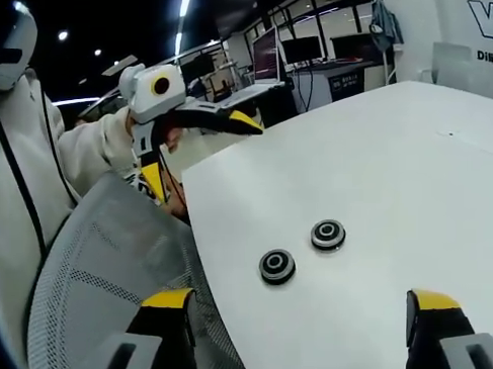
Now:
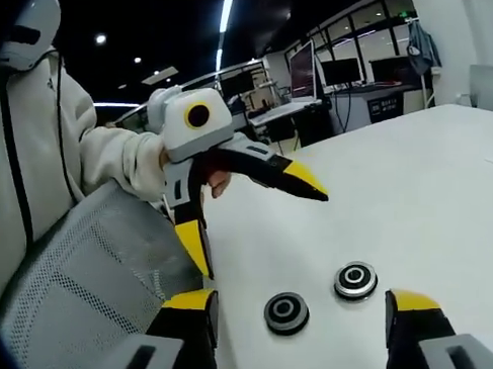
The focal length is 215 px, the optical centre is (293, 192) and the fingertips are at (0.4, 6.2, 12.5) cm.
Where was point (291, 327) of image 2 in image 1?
[281, 276]
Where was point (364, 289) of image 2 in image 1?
[335, 240]
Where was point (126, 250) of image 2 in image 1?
[125, 238]
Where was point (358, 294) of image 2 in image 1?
[331, 244]
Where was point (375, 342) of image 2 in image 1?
[355, 294]
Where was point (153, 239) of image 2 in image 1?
[145, 223]
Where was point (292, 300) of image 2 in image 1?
[281, 255]
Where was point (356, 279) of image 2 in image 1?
[328, 233]
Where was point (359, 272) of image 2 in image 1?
[331, 227]
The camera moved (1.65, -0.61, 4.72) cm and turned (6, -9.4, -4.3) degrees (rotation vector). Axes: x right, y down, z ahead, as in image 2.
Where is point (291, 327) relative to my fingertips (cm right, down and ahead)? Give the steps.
Match in image 1: (281, 276)
Lens distortion: too large to triangulate
Depth ≈ 16.1 cm
Right of the camera ≈ -0.2 cm
Down from the camera ≈ 11.7 cm
Offset = (right, down, depth) - fingertips = (-0.2, 11.7, 16.1) - (0.4, 6.2, 12.5) = (-0.6, 5.5, 3.6) cm
If I closed now, would that point be between the fingertips? no
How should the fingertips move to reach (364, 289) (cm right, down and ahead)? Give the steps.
Match in image 1: (335, 240)
Lens distortion: too large to triangulate
Depth ≈ 17.5 cm
Right of the camera ≈ 6.5 cm
Down from the camera ≈ 8.9 cm
Offset = (right, down, depth) - fingertips = (6.5, 8.9, 17.5) - (0.4, 6.2, 12.5) = (6.1, 2.7, 5.0) cm
If I closed now, would that point be between the fingertips? no
